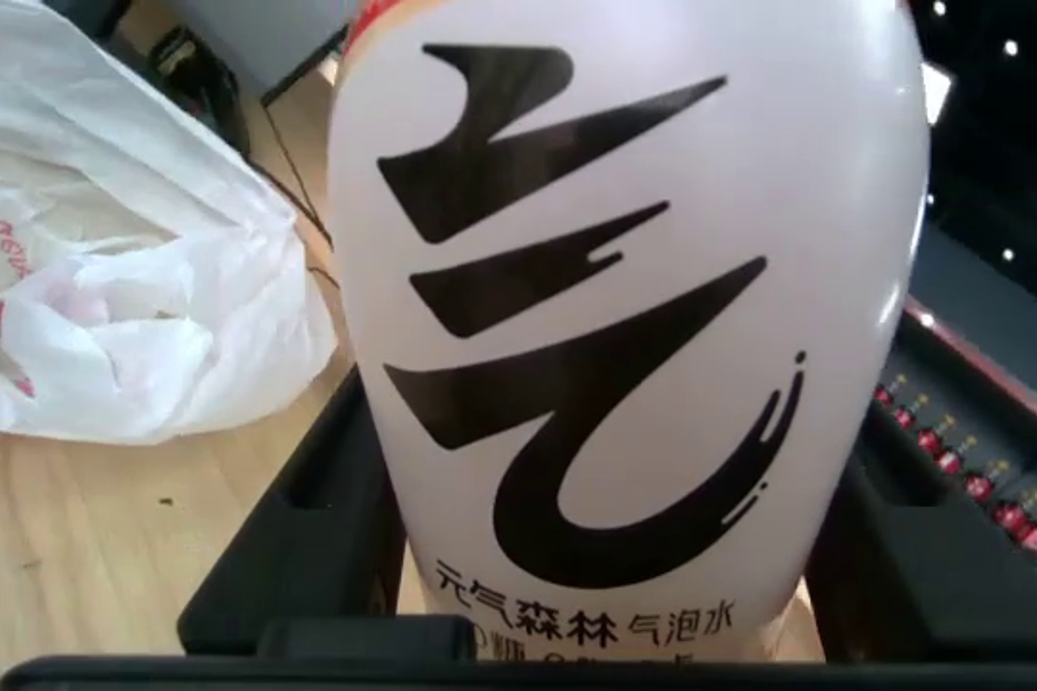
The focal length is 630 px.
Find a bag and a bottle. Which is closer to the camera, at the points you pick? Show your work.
Bag: pixel (133, 319), depth ≈ 31.2 cm
Bottle: pixel (611, 185), depth ≈ 5.6 cm
Compare the depths: 5.6 < 31.2
Answer: bottle
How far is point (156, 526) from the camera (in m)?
0.280
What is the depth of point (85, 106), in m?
0.416
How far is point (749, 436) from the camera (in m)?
0.067
